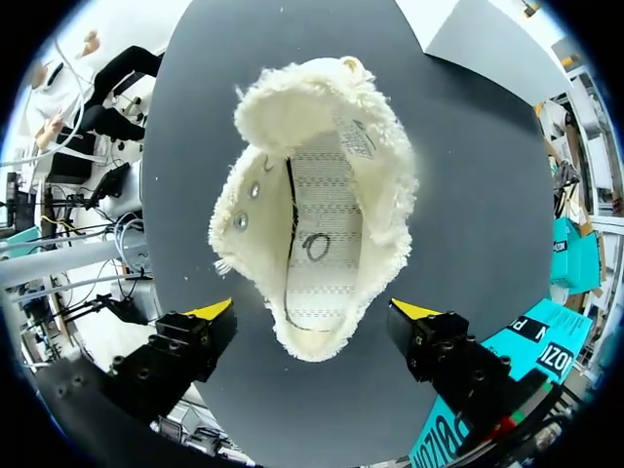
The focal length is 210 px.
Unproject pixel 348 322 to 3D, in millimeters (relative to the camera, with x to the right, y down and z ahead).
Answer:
(26, 68, 143)

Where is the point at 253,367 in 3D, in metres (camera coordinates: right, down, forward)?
(-0.074, 0.166, 0.205)

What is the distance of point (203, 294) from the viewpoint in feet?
0.650

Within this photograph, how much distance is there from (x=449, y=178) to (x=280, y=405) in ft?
1.181

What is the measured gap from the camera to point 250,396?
0.211 meters

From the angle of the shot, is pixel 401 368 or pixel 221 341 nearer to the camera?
pixel 221 341

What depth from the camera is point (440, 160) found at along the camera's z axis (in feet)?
0.588

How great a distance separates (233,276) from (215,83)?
22.7cm

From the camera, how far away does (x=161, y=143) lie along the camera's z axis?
18.5 centimetres

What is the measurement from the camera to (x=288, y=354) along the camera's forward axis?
7.92 inches

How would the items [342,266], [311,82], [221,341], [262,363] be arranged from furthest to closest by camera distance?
[262,363] > [342,266] > [221,341] > [311,82]

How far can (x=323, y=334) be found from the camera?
180 mm

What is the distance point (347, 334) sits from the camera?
14.7 centimetres

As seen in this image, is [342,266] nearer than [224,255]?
No

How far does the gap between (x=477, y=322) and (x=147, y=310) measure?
1.127 meters

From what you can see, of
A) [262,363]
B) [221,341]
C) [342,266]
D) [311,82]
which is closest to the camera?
[311,82]

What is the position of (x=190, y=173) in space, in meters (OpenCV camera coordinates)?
(-0.134, -0.064, 0.187)

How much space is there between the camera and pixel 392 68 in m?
0.171

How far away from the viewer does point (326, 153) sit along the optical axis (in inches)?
6.90

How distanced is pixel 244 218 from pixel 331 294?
0.114 meters

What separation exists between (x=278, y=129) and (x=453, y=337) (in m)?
0.113

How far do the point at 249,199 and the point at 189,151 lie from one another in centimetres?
14.9

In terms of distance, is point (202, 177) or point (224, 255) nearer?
point (224, 255)
